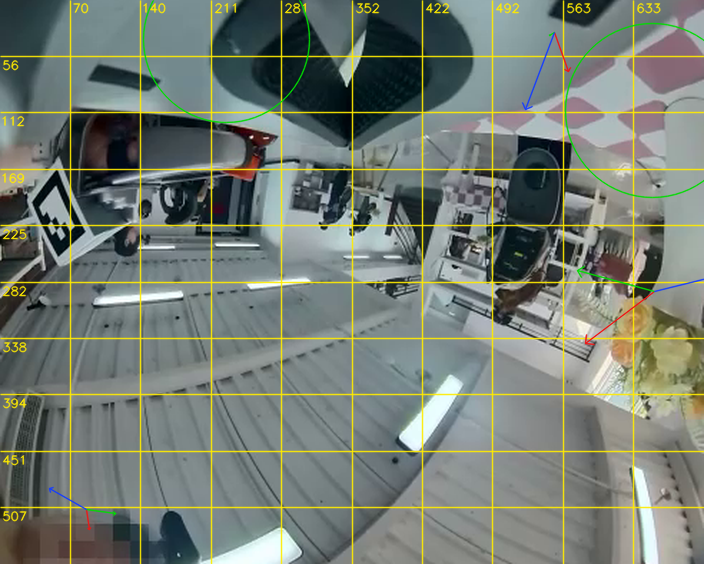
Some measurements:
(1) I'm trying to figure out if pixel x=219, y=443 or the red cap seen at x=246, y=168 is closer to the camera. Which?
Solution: the red cap seen at x=246, y=168
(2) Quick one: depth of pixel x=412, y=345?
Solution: about 3.5 m
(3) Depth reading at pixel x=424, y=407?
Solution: about 1.8 m
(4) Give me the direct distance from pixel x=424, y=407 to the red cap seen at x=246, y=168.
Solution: about 2.2 m
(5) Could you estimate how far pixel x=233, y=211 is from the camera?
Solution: about 4.9 m
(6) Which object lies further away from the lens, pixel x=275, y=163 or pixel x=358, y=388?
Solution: pixel x=275, y=163
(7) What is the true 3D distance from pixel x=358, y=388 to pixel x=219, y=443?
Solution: about 1.5 m
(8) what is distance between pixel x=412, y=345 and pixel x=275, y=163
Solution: about 5.0 m
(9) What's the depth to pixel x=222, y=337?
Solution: about 2.6 m
